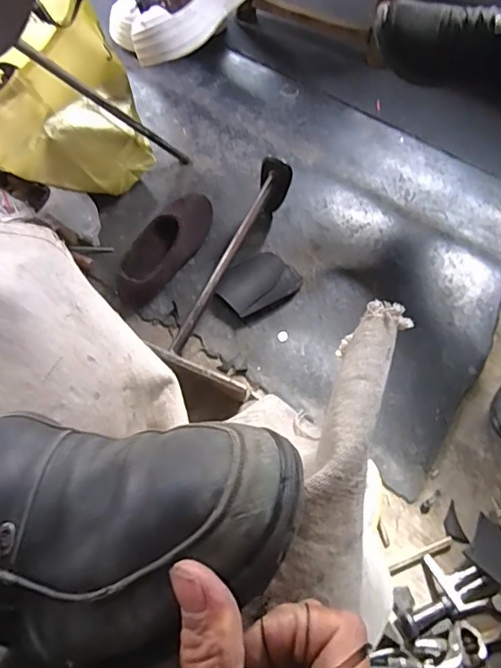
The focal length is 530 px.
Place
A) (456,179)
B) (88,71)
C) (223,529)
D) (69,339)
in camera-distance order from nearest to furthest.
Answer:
(223,529) → (69,339) → (88,71) → (456,179)

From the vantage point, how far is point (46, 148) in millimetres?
733

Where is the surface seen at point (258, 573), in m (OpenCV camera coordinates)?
(0.003, 0.091, 0.221)

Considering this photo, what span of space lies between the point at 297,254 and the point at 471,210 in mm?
321

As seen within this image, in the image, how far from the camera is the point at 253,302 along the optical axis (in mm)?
815

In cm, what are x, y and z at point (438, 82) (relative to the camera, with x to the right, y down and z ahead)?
(28.3, -38.2, 75.9)

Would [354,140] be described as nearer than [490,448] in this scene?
No

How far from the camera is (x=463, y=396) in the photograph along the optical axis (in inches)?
31.51

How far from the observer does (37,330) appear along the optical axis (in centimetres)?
39.7

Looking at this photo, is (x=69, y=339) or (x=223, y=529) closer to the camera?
(x=223, y=529)

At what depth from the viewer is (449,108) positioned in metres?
0.95

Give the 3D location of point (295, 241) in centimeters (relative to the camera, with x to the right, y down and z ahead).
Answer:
(7.4, -16.0, 87.0)

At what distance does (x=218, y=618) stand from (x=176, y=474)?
0.06 m

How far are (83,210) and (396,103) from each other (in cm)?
62.1

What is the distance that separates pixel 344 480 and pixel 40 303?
0.26 metres

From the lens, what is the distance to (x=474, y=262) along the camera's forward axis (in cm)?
87.6

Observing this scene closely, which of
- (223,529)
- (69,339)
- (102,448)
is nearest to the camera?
(223,529)

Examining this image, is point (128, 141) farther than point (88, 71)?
Yes

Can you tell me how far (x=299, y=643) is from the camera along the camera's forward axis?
0.22 meters

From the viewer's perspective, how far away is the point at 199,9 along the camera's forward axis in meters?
0.73

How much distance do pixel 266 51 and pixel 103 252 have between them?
1.868ft

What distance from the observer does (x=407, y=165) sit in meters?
0.94

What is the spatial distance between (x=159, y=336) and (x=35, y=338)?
0.41 metres
